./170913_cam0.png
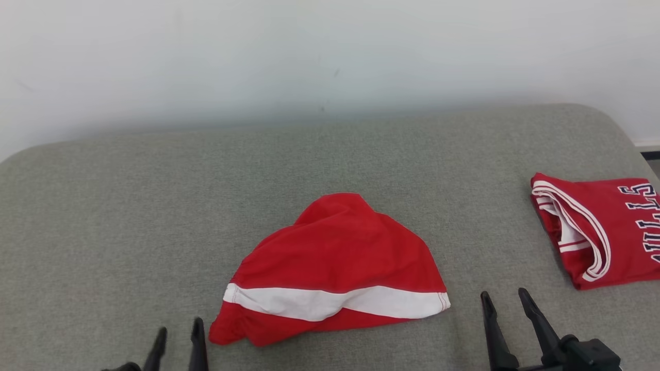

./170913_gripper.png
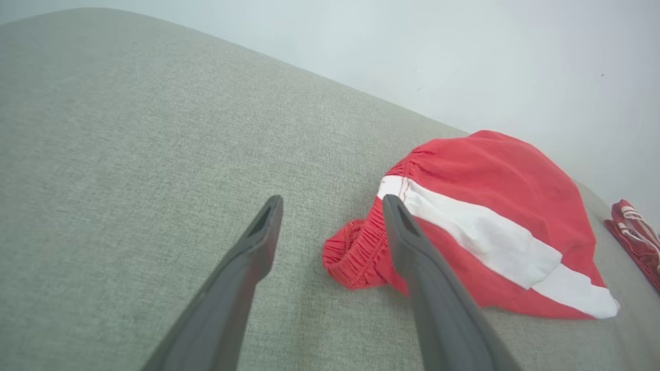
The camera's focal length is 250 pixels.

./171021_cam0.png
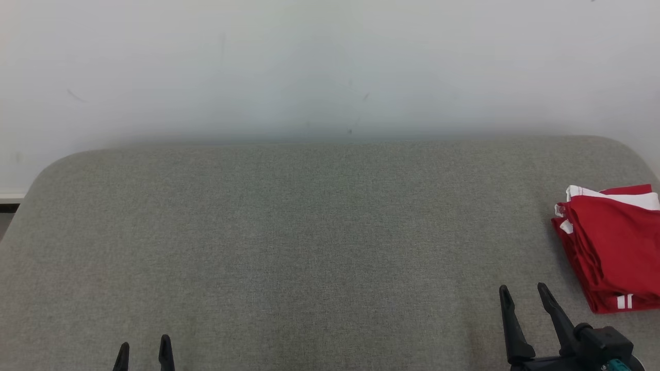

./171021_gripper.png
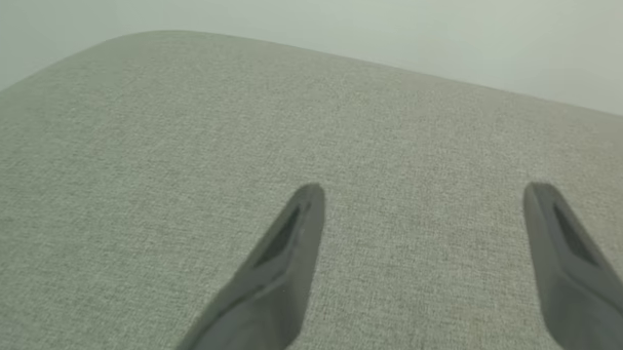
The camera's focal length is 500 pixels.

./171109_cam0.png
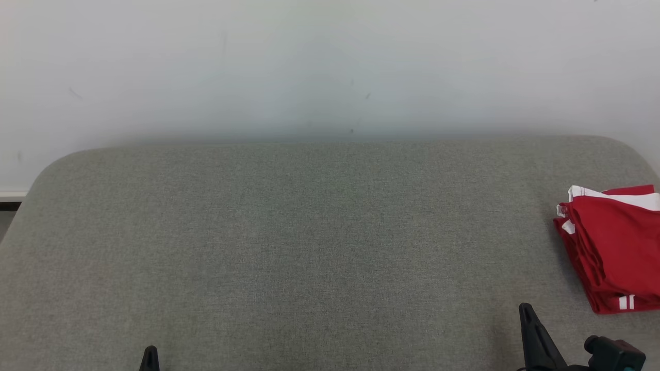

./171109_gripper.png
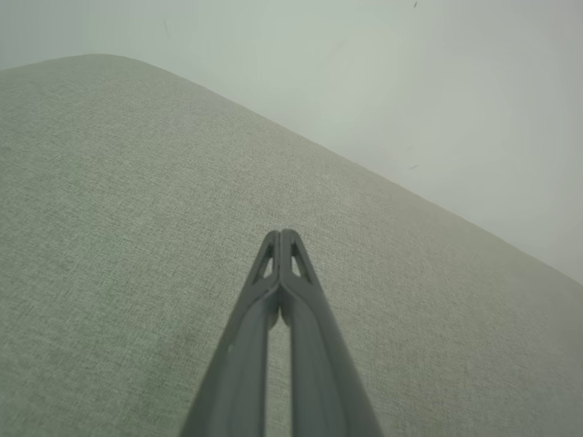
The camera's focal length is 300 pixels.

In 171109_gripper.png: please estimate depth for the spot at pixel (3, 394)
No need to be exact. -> 115mm or so.
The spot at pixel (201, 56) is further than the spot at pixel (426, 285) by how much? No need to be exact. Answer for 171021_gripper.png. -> About 229mm further away.
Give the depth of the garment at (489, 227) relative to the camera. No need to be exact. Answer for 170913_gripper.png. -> I'd estimate 158mm.
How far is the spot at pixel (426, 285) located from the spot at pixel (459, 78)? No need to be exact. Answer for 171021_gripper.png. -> Looks like 476mm.
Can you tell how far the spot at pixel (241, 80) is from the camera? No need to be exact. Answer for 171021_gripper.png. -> Approximately 417mm.
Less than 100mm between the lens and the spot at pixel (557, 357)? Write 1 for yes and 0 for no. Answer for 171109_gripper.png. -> 0
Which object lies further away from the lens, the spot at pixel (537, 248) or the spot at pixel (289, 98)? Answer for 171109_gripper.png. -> I'd go with the spot at pixel (537, 248).
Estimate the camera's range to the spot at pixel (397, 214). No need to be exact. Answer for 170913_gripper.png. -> Estimated at 94mm.
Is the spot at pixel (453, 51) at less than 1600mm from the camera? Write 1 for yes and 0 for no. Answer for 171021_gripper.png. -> 1
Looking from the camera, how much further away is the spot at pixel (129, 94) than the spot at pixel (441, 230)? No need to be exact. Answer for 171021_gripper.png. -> Looks like 127mm.
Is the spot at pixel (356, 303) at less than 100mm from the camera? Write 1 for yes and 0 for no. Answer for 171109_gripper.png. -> 0
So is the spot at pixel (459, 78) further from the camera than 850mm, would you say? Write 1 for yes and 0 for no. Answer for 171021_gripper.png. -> 0
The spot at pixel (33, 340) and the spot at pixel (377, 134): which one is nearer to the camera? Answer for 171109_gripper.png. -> The closer one is the spot at pixel (33, 340).
